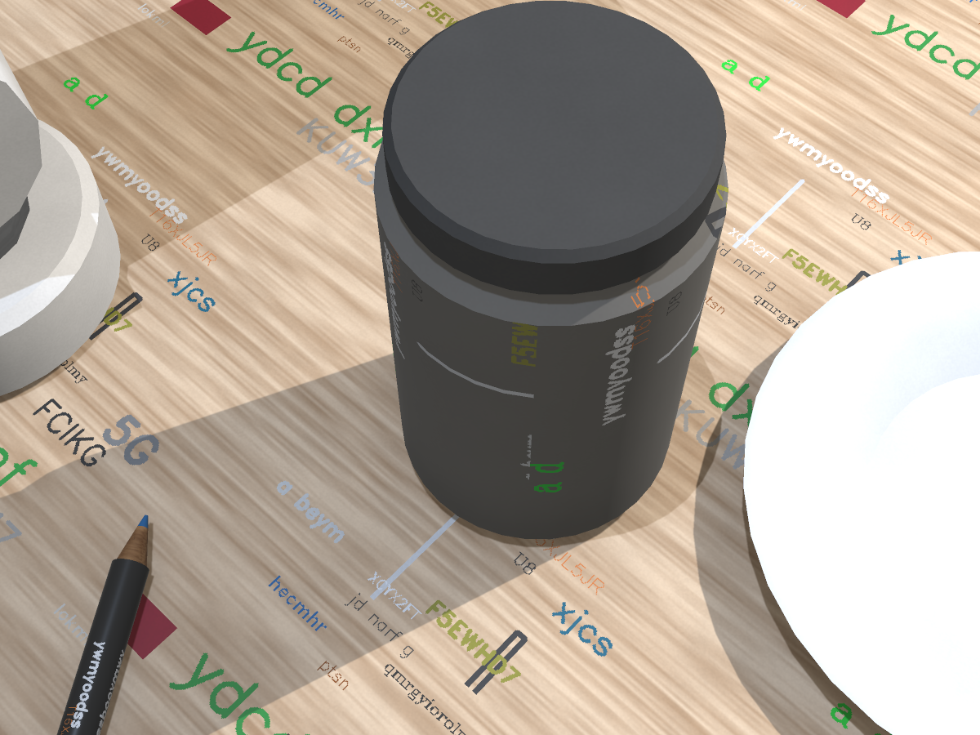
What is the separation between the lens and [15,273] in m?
0.39

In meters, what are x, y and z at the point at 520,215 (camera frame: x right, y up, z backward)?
(0.006, 0.031, -0.269)

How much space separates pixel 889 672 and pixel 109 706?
0.20 m

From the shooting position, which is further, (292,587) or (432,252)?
(292,587)

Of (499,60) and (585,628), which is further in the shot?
(585,628)

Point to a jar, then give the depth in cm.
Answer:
[546,258], 26.5 cm

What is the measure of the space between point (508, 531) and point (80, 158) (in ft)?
0.57

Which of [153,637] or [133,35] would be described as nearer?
[153,637]

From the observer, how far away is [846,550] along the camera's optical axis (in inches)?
14.51

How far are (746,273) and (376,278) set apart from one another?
0.12 meters

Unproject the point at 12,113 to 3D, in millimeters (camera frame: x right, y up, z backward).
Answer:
(-118, 63, -331)

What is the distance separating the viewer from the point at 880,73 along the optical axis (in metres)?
0.47

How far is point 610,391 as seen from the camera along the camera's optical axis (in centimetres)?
30.8

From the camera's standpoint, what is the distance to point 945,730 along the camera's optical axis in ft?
1.11

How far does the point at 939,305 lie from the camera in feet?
1.33

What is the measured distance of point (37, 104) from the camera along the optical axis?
18.29 inches

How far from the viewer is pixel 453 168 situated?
275 mm

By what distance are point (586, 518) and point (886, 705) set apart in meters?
0.09
